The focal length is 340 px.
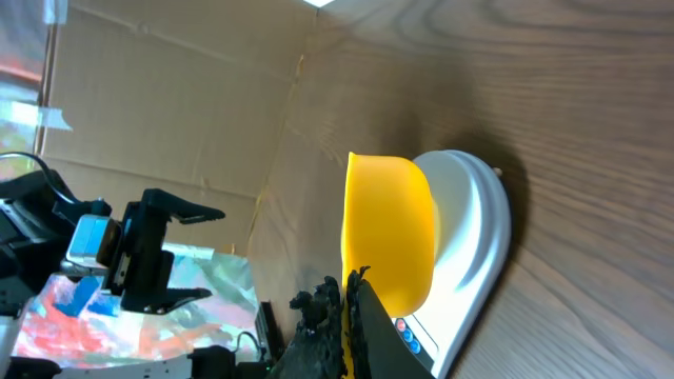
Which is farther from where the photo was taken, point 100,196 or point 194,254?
point 194,254

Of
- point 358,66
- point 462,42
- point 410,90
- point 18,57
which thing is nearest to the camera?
point 462,42

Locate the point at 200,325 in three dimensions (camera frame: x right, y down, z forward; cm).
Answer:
(-46.8, 48.7, 119.6)

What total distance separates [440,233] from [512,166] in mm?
85

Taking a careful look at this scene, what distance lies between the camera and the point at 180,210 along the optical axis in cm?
38.7

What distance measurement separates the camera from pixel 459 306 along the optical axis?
0.287 m

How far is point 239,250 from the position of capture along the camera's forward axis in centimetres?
115.5

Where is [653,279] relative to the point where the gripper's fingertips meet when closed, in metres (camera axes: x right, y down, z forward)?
(0.185, 0.018, 0.101)

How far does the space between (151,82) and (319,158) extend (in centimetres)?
54.4

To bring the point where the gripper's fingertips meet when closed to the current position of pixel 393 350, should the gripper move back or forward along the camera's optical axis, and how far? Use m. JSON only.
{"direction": "back", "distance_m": 0.033}

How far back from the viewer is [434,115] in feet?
1.340

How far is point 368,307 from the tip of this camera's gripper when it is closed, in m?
0.023

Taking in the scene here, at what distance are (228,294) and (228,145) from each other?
1.725 ft

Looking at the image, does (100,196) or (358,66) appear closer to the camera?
(358,66)

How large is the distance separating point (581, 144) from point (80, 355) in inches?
56.42

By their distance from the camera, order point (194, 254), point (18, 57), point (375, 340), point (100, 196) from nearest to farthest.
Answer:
point (375, 340)
point (18, 57)
point (100, 196)
point (194, 254)

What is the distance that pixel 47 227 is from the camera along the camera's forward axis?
353 mm

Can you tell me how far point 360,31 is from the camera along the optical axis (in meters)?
0.670

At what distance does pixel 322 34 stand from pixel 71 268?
764mm

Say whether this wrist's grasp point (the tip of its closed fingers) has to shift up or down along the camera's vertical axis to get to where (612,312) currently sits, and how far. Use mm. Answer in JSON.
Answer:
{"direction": "down", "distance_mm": 42}

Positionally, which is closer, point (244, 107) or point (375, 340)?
point (375, 340)

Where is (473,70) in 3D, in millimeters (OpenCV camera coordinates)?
(150, -126, 365)

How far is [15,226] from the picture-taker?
1.138 feet

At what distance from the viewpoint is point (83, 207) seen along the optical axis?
0.351m

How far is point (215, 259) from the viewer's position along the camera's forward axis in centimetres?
113.7

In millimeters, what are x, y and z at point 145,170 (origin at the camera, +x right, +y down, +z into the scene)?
(-539, -50, 977)

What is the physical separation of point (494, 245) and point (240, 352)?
1.997 feet
